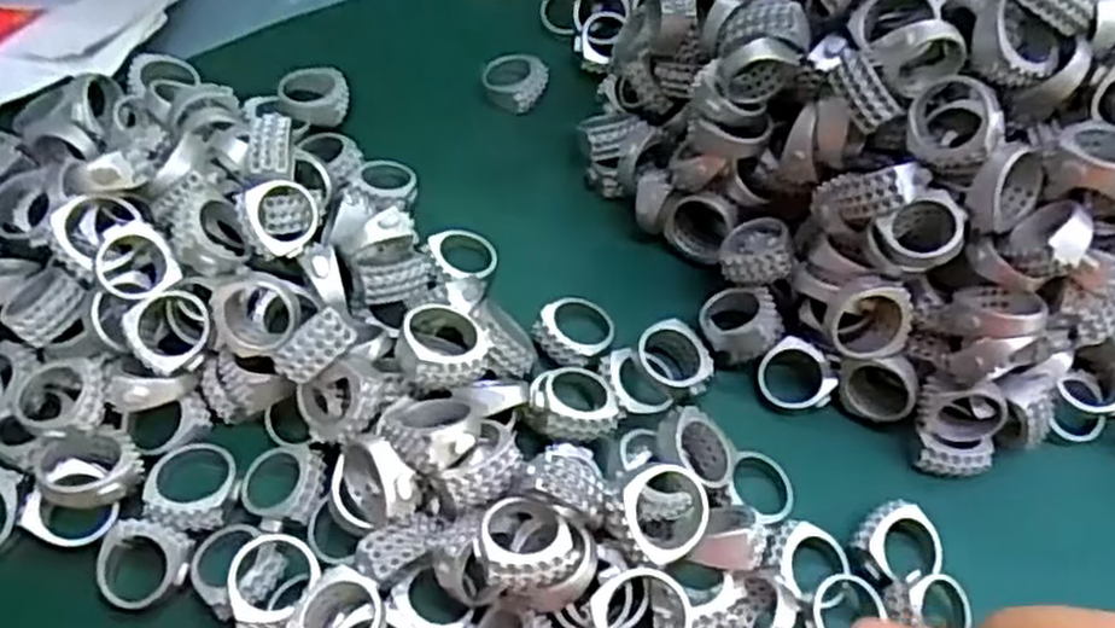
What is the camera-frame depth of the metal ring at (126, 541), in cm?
23.3
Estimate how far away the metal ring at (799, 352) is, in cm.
27.6
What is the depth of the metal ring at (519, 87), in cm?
33.2
